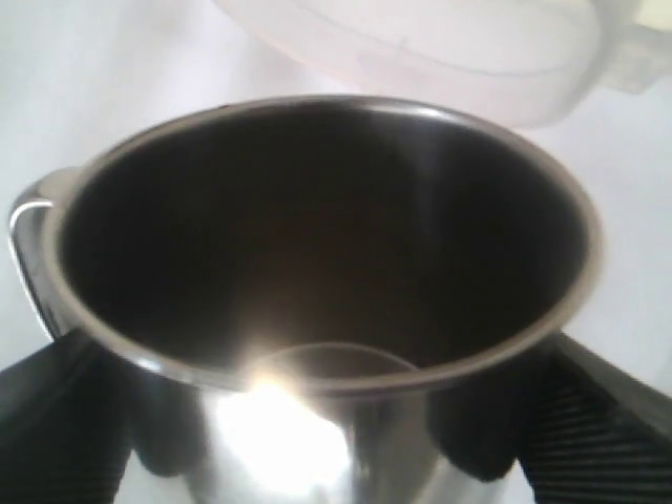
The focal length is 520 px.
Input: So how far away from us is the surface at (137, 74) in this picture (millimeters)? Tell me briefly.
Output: Around 416 mm.
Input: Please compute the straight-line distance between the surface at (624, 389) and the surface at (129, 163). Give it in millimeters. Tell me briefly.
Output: About 103 mm apart.
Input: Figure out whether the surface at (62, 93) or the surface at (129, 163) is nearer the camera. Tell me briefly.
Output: The surface at (129, 163).
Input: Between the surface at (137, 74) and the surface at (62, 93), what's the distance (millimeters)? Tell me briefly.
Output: ~67 mm
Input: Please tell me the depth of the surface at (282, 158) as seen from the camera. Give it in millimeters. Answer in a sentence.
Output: It's roughly 132 mm from the lens.
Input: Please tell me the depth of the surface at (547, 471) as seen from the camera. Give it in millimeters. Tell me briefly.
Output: About 90 mm.
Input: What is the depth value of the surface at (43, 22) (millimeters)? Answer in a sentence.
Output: The depth is 435 mm.
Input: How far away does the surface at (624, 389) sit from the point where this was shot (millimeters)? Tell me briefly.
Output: Depth: 78 mm.
